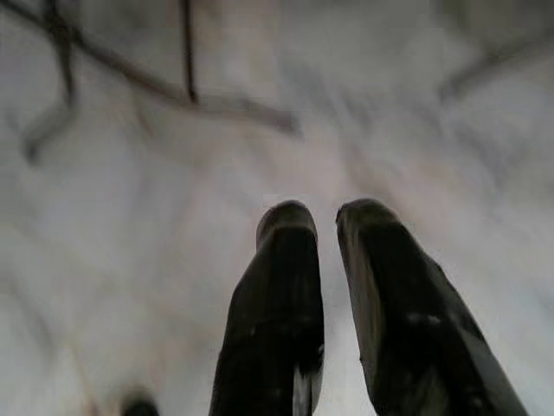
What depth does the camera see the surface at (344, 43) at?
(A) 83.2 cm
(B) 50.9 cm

A

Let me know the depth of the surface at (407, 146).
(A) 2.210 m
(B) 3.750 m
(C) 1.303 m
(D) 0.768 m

D

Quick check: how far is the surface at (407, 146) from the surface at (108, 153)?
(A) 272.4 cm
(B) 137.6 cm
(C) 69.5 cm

C

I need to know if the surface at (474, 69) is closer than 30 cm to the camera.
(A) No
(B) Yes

A

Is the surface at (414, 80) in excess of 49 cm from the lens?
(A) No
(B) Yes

B

